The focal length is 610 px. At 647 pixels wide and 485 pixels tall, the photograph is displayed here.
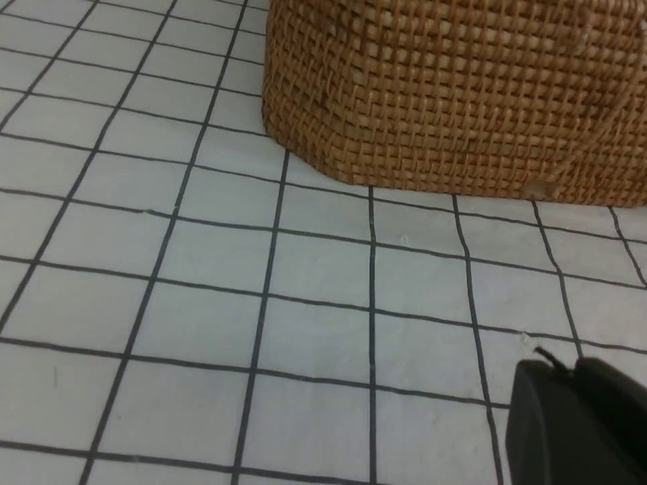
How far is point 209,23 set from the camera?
0.436m

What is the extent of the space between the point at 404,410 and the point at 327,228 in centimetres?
10.3

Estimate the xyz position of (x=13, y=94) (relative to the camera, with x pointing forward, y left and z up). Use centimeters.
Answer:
(33.5, 16.8, 8.1)

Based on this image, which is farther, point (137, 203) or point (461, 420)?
point (137, 203)

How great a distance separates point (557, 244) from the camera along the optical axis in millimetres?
329

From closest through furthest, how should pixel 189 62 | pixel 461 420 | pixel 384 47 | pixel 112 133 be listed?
pixel 461 420 → pixel 384 47 → pixel 112 133 → pixel 189 62

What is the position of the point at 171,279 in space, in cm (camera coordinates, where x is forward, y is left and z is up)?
(26.2, 6.5, -1.6)

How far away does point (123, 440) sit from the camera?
8.18 inches

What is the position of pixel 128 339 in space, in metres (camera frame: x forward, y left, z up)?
(0.237, 0.076, -0.038)

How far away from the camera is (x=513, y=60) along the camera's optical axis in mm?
287

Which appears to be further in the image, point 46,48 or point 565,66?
point 46,48

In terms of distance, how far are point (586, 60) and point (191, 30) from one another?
260mm

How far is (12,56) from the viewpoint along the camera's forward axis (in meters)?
0.360

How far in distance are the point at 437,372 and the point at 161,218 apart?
0.144 meters

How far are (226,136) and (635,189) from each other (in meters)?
0.237

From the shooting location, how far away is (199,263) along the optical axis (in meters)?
0.272

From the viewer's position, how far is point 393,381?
0.245m

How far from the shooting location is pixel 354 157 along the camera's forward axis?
1.045 ft

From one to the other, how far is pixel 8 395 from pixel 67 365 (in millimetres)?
21

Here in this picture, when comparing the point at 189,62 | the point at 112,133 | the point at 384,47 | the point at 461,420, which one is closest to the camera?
the point at 461,420

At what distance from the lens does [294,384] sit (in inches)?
9.28

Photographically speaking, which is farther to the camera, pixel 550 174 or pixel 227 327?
pixel 550 174

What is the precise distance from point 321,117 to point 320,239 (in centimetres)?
6.4
